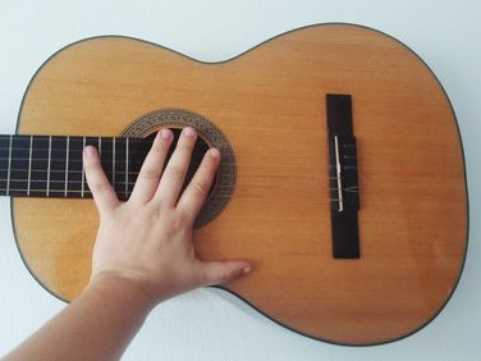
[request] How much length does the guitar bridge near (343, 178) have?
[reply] 0.187 m
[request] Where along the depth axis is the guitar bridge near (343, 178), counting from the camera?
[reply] 0.594 m
